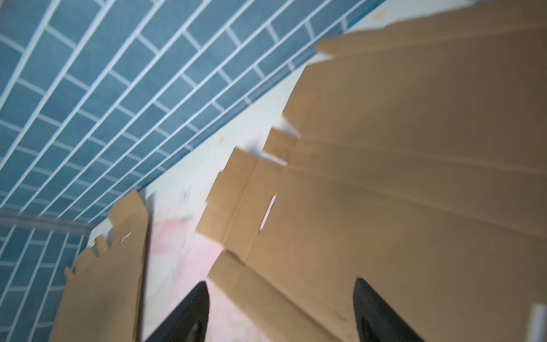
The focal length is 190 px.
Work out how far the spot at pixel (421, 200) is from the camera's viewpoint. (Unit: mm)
around 205 millimetres
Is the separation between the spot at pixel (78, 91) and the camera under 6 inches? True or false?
false
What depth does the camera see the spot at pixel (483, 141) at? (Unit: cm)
around 19.6 centimetres
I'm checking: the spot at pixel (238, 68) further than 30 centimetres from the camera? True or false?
true
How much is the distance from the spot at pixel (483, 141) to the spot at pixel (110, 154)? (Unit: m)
around 0.728 metres
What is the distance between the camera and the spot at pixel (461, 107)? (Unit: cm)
around 21.9 centimetres
